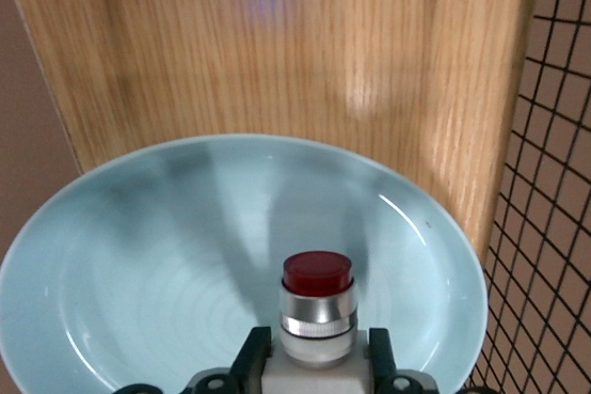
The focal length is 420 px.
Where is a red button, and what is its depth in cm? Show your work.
Pixel: (314, 273)
Endpoints: (284, 273), (351, 273)
Size in pixels = 351 − 284 = 67 px
Actual size ≈ 2.2 cm
Depth = focal length × actual size / size in pixels = 420 × 2.2 / 67 = 13.8 cm
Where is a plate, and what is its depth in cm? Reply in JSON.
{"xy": [141, 277], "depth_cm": 16.0}
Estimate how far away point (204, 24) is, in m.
0.122
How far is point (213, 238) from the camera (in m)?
0.155
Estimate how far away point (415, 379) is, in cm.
12.1
